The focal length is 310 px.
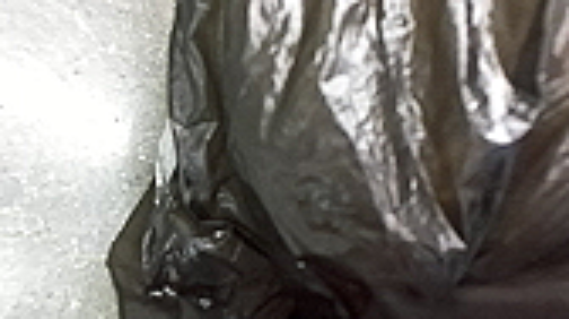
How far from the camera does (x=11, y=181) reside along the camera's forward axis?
230 millimetres

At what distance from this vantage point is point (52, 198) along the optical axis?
0.242m

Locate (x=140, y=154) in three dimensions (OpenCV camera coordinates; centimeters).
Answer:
(-12.6, -0.5, 26.8)

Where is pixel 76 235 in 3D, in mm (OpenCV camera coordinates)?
(-169, 62, 250)

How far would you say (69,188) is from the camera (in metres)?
0.247

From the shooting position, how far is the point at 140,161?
0.268m

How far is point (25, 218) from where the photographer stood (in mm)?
234

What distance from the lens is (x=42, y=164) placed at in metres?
0.238

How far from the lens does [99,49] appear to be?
25.0cm

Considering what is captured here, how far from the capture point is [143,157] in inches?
10.62

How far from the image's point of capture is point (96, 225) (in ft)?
0.838

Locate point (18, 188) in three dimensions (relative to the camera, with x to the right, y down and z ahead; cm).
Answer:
(-20.1, 2.2, 23.2)
